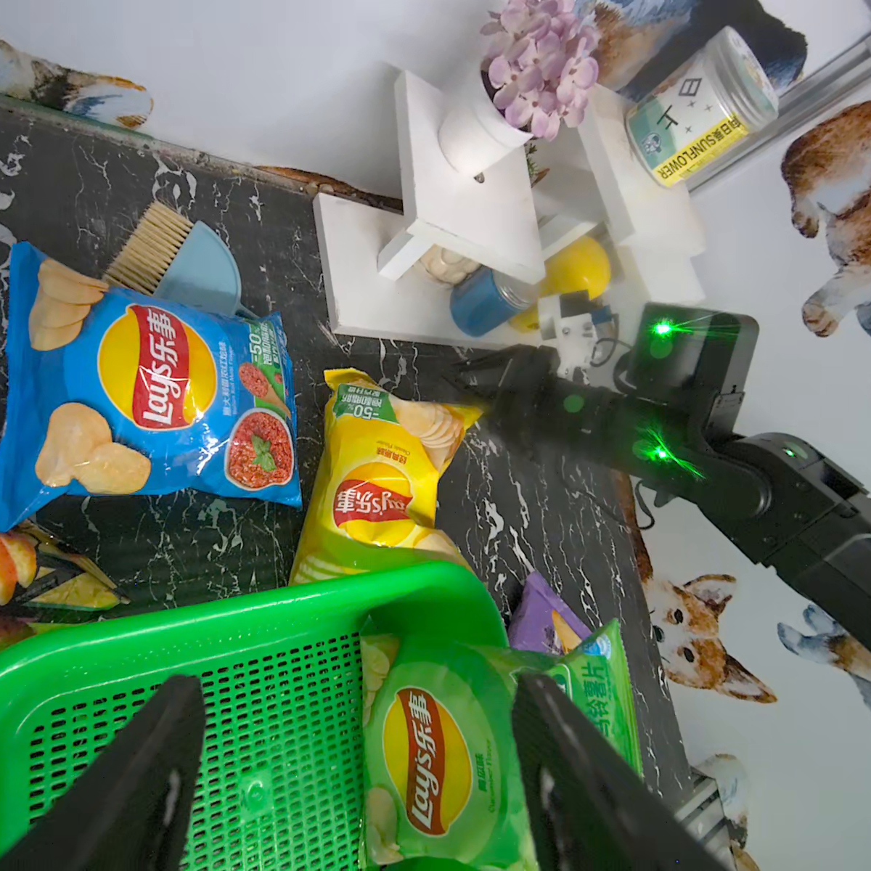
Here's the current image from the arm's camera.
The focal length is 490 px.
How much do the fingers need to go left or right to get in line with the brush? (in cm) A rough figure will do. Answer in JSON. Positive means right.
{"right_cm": -17}

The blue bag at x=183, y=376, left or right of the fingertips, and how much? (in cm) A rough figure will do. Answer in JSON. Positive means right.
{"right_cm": -12}

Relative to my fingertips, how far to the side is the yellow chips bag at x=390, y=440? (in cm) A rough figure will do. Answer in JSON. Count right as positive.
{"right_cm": 2}

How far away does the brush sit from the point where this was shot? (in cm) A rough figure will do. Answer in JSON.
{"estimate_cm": 43}

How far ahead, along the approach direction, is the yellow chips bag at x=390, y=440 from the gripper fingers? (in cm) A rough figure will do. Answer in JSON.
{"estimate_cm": 30}

